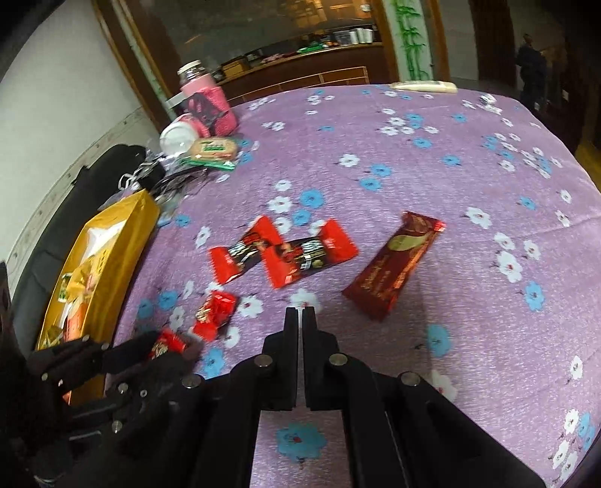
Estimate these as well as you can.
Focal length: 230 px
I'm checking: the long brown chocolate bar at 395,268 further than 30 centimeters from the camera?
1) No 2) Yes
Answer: 1)
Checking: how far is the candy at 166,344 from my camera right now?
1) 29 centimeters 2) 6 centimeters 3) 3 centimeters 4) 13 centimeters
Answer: 4)
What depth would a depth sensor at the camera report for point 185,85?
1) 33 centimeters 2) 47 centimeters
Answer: 1)
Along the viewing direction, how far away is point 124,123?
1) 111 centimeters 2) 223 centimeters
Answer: 1)
